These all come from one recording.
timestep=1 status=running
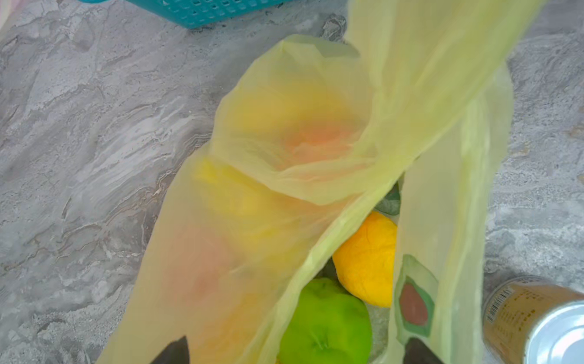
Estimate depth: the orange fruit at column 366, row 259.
I'd say 0.197 metres.

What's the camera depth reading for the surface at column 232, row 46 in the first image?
Approximately 0.294 metres.

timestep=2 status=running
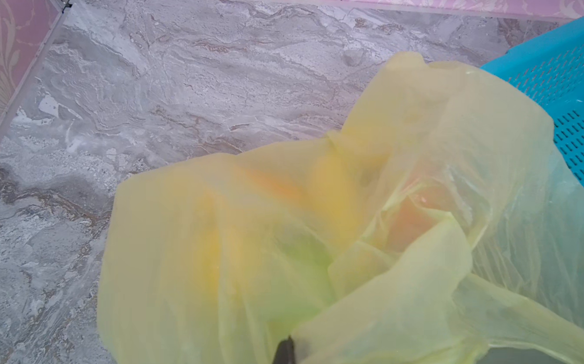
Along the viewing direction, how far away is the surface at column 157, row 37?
Roughly 0.410 metres.

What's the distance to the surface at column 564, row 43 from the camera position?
The camera is 0.274 metres from the surface at column 564, row 43.

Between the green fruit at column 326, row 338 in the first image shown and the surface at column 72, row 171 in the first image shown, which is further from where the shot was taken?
The surface at column 72, row 171 in the first image shown.

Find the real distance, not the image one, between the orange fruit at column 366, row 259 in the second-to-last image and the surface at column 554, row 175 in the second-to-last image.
Straight line: 0.167 metres.

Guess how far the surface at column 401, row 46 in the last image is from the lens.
The surface at column 401, row 46 in the last image sits about 0.406 metres away.

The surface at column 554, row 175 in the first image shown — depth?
The camera is 0.227 metres from the surface at column 554, row 175 in the first image shown.

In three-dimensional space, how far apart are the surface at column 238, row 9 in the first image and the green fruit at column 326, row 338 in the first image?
Somewhere around 0.271 metres.

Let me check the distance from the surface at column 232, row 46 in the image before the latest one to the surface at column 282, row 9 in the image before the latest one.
About 0.059 metres, straight-line.

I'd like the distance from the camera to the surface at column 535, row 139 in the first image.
Estimated at 0.231 metres.

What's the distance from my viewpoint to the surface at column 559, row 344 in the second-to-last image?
It's roughly 0.168 metres from the lens.

